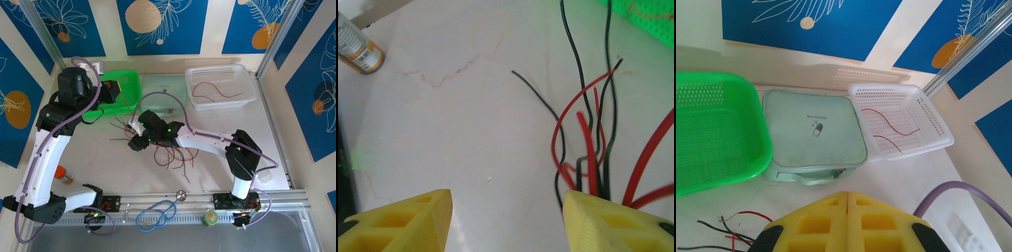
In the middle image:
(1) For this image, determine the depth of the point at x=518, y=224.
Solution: About 8.6 in from the camera.
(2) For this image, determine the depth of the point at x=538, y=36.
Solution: About 11.7 in from the camera.
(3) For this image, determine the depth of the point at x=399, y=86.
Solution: About 12.5 in from the camera.
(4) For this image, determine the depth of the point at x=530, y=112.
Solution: About 10.2 in from the camera.
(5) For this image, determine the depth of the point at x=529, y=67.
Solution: About 11.1 in from the camera.
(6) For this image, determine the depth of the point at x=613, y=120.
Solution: About 9.3 in from the camera.
